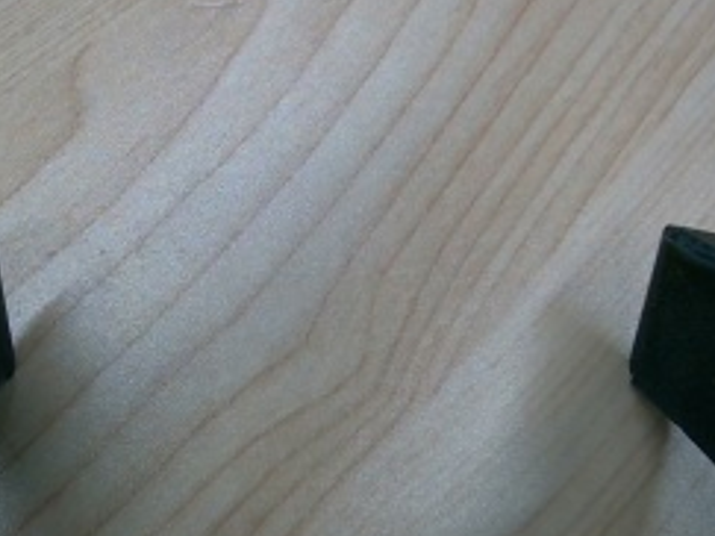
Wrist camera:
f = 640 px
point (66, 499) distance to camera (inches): 3.4
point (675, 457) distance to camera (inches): 3.9
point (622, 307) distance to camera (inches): 4.3
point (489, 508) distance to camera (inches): 3.7
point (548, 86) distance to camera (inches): 4.9
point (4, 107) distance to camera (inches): 4.2
